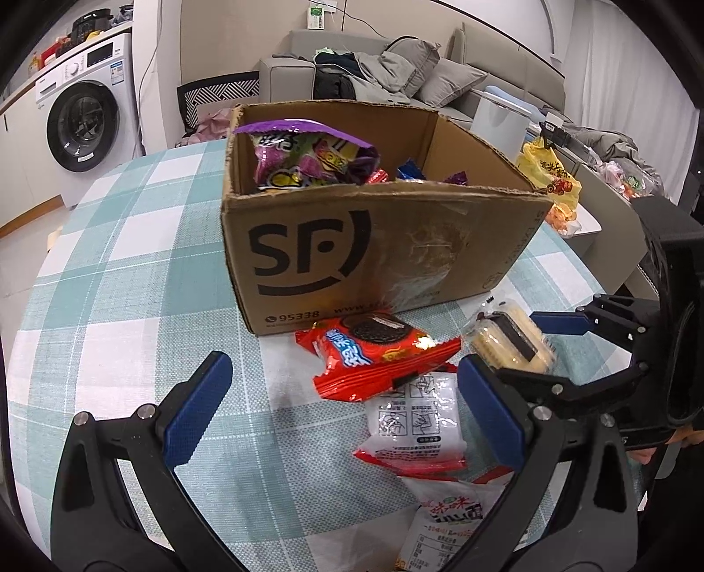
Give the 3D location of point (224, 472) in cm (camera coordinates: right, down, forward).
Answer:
(-7.5, 12.2, 12.5)

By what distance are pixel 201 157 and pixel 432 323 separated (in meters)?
0.449

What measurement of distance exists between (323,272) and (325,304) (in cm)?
3.4

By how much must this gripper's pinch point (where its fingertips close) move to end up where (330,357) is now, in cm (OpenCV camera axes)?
(-0.7, 0.7, 0.6)

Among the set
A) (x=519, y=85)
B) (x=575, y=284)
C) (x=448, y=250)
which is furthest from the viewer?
(x=519, y=85)

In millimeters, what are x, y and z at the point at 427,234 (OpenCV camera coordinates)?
(48, -25, 151)

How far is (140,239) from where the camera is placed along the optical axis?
249mm

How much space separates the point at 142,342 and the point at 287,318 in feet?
0.429

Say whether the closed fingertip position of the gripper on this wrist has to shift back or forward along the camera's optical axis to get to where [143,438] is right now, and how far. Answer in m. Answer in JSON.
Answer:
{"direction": "back", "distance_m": 0.082}

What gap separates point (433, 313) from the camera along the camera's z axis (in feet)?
0.731

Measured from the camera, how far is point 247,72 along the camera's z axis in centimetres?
153.3

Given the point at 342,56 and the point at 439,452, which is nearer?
the point at 439,452

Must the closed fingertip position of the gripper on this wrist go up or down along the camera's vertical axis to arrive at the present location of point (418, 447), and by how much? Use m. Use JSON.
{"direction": "down", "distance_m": 0.064}

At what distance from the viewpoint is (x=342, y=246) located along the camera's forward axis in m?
0.142

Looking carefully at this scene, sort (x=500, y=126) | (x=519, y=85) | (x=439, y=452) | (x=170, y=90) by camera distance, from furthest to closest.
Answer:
(x=519, y=85) > (x=170, y=90) > (x=500, y=126) > (x=439, y=452)

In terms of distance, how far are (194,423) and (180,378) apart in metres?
0.119

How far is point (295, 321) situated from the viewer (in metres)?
0.189

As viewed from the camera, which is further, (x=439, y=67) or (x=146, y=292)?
(x=439, y=67)

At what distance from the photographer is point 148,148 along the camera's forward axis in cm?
111.6

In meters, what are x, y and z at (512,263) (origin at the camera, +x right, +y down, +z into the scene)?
(0.151, -0.013, 0.210)

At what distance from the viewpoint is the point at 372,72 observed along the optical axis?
130.8cm

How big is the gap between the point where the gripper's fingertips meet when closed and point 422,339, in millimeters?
47

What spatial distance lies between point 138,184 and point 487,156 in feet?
1.614

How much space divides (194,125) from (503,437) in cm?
238.1

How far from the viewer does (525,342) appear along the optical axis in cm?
15.2

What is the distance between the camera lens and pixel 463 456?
5.17 inches
